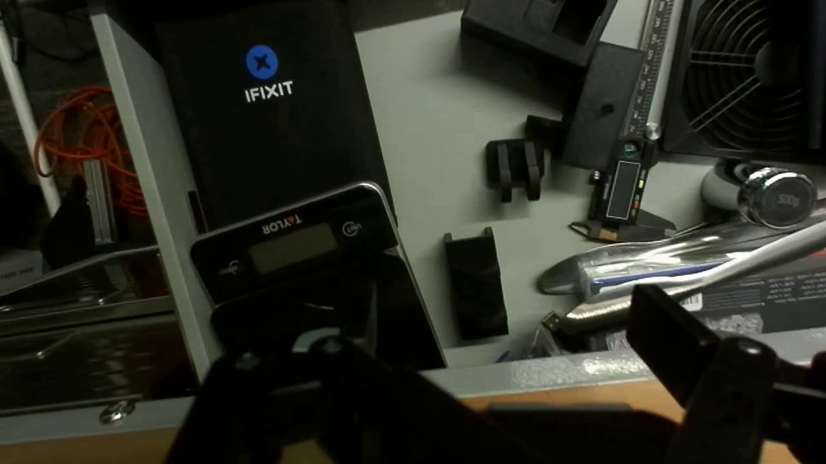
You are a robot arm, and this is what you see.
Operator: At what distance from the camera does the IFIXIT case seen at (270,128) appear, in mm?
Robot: Approximately 328 mm.
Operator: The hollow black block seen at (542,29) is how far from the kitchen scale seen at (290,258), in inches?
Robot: Approximately 8.9 in.
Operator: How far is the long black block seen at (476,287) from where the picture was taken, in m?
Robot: Approximately 0.352 m.
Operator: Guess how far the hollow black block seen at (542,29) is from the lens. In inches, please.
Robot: Approximately 11.3 in.
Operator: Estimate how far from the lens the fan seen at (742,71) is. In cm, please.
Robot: Approximately 30.9 cm.
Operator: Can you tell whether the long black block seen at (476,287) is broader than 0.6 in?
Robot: Yes.
